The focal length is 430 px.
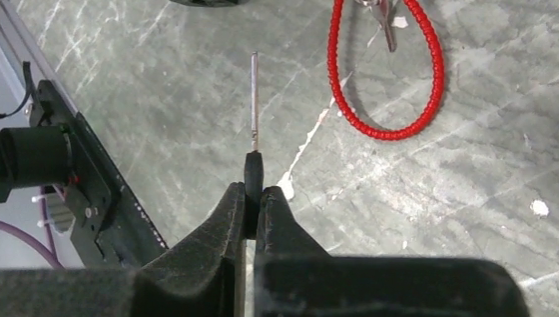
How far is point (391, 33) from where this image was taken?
0.755 feet

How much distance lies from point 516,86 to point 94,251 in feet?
1.367

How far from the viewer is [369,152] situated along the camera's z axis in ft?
0.803

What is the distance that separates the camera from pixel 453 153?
21.5cm

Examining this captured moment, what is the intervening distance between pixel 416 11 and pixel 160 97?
23.3 cm

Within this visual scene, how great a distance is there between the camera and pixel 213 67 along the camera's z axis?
323 mm

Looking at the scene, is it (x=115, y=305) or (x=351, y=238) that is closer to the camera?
(x=115, y=305)

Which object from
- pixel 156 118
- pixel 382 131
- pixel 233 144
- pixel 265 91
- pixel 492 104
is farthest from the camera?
pixel 156 118

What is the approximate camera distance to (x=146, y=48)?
37.6 cm

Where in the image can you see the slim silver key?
(254, 102)

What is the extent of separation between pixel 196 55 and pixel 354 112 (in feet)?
0.485

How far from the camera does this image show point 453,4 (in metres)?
0.209

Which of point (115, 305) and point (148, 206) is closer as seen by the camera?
point (115, 305)

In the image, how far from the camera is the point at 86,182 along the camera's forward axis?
44.3 cm

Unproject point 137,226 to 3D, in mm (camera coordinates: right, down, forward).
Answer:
(-132, 63, 405)

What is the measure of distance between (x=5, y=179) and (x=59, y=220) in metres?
0.115

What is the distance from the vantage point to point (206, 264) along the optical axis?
81mm

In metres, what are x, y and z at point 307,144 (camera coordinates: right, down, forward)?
(0.018, -0.009, 0.272)
